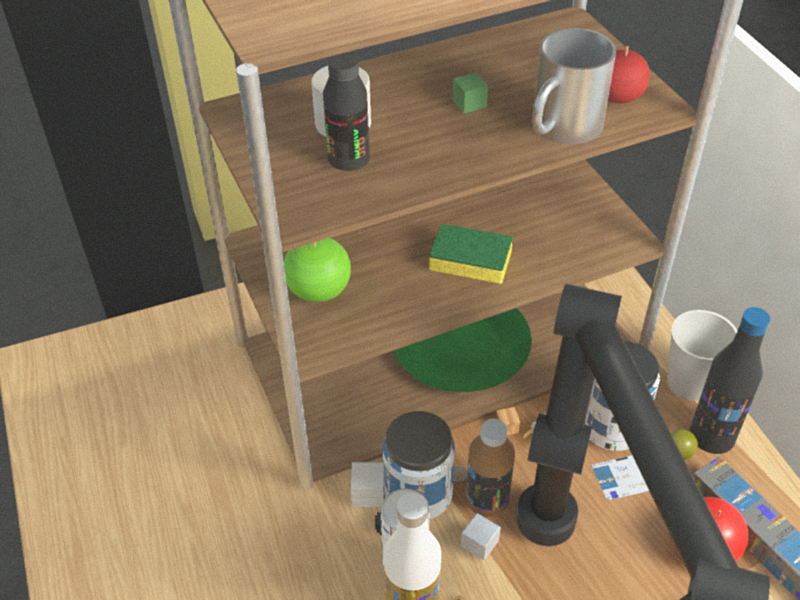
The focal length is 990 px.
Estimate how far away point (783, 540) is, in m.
1.148
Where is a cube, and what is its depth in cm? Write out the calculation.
Position in the image: (367, 484)
Endpoints: (367, 462), (367, 506)
Apparent span = 506 - 462 = 44 px
Real span ≈ 5.4 cm
Distance = focal length * real span / apparent span = 990 * 5.4 / 44 = 121.5 cm
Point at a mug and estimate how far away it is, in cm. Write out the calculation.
Position in the image: (571, 89)
Endpoints: (564, 143), (580, 28)
Apparent span = sqrt((580 - 564)^2 + (143 - 28)^2) = 116 px
Real span ≈ 12.1 cm
Distance = focal length * real span / apparent span = 990 * 12.1 / 116 = 103.3 cm
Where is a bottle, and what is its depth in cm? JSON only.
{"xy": [731, 386], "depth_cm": 118.0}
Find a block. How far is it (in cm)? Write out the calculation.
Position in the image: (480, 536)
Endpoints: (471, 551), (489, 521)
Apparent span = sqrt((489 - 471)^2 + (551 - 521)^2) = 35 px
Real span ≈ 4.1 cm
Distance = focal length * real span / apparent span = 990 * 4.1 / 35 = 116.0 cm
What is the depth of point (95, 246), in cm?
229.6
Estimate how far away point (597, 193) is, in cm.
131.2
